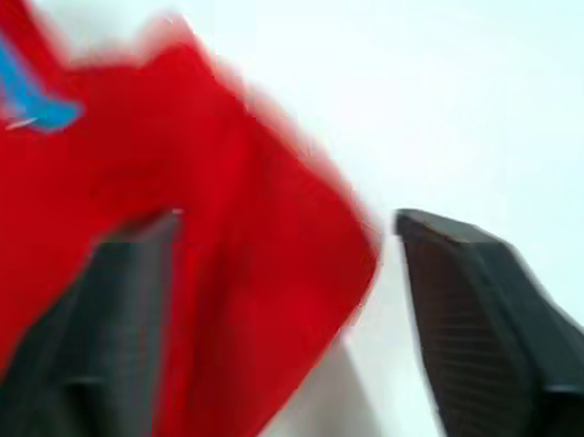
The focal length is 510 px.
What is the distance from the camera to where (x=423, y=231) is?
0.09 meters

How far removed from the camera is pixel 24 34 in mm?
182

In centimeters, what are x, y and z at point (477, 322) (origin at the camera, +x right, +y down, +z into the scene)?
(2.5, 1.4, 7.0)

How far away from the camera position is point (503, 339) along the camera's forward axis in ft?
0.21

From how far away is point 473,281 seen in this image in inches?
2.78

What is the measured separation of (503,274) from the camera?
0.07 m

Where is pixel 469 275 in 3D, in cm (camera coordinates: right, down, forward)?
(2.4, 0.8, 7.1)

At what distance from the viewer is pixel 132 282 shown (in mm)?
69

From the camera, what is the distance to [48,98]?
16.7 cm

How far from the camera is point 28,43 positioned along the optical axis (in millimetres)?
181

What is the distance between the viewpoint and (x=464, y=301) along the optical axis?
0.240ft

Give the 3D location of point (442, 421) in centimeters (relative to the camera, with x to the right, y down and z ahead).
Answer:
(2.4, 3.3, 8.4)
